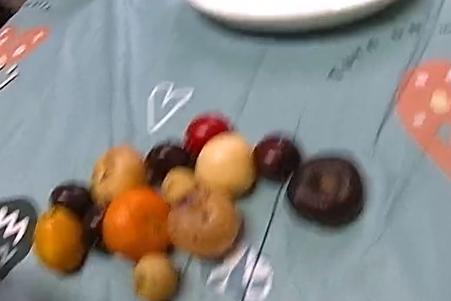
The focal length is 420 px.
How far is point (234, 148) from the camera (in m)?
0.259
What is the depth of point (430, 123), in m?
0.277
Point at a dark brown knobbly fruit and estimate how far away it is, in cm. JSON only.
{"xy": [325, 190], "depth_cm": 24.1}
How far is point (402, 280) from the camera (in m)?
0.223
